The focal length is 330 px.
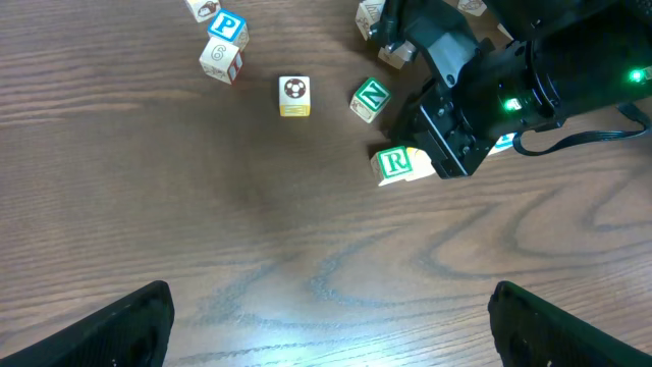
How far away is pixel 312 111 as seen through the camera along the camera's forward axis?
13.93 inches

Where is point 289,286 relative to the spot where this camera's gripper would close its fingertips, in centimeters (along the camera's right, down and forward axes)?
(-3.7, 6.5, 22.3)

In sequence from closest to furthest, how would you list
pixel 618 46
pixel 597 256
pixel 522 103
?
pixel 618 46
pixel 522 103
pixel 597 256

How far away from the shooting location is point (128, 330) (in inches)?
3.13

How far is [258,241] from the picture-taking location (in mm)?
323

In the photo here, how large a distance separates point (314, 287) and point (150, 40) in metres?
0.312

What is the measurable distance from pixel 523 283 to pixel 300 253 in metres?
0.234

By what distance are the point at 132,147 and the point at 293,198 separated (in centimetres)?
16.9

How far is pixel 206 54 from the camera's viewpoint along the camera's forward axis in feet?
1.058

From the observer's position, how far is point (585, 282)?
0.349 m

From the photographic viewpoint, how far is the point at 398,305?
0.325 metres

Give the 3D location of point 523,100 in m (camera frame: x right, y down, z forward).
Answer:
(0.113, -0.049, 0.192)

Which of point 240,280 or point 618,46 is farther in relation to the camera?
point 240,280

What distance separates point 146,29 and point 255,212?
0.233m

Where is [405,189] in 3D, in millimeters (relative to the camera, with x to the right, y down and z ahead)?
(81, 5, 348)

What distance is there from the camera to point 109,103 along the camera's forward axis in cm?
33.5

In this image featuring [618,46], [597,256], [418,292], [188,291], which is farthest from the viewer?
[597,256]

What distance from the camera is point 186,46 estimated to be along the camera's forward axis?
0.355 m

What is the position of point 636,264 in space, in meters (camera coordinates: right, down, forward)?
(0.336, 0.088, 0.358)

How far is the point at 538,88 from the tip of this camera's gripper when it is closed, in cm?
17.0

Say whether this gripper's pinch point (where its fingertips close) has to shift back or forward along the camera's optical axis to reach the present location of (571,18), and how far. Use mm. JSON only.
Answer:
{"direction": "forward", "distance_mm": 59}

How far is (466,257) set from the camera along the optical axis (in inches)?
13.42

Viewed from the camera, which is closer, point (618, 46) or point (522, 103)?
point (618, 46)

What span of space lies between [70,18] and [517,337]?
469 mm

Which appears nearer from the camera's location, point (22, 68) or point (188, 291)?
point (188, 291)

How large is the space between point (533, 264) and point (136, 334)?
377mm

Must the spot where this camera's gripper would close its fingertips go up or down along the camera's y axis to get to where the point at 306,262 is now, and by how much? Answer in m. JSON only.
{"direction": "down", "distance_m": 0.043}
